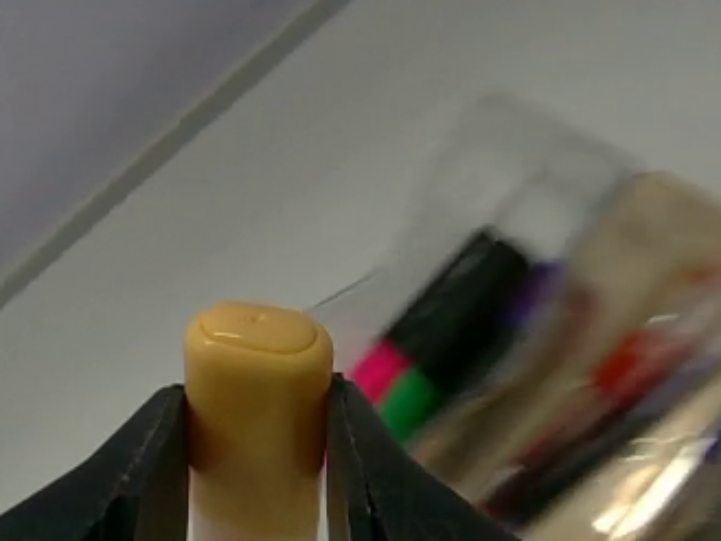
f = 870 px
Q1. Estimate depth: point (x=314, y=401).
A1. ~13.8 cm

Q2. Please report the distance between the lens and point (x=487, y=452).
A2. ~36.8 cm

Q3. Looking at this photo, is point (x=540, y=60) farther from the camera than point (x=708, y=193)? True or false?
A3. True

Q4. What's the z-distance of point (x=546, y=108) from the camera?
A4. ~43.4 cm

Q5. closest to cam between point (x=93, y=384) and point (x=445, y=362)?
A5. Point (x=445, y=362)

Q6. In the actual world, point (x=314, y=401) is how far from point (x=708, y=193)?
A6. ~29.2 cm

